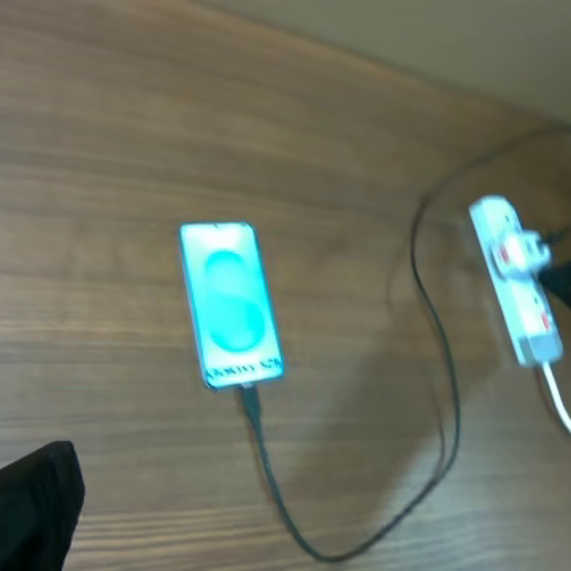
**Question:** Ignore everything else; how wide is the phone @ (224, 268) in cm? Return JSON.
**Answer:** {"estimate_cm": 6.8}

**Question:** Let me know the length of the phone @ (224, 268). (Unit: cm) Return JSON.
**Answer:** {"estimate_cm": 14.4}

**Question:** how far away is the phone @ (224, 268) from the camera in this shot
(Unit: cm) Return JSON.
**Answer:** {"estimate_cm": 45.3}

